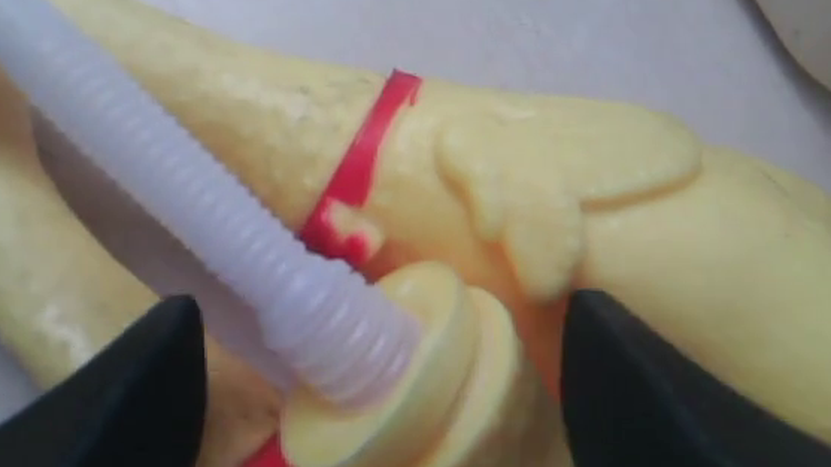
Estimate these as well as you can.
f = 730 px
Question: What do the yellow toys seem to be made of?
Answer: They seem to be made of soft rubber or plastic.

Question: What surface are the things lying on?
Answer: They are lying on a plain, pale grey surface.

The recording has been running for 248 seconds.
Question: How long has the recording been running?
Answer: 248 seconds

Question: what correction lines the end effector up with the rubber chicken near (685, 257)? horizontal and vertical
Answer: Right by 0.052 m; up by 0.011 m

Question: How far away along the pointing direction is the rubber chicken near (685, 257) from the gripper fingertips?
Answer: 0.009 m

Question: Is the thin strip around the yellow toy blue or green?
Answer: Red

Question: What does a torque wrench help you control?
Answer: How tightly a bolt is turned

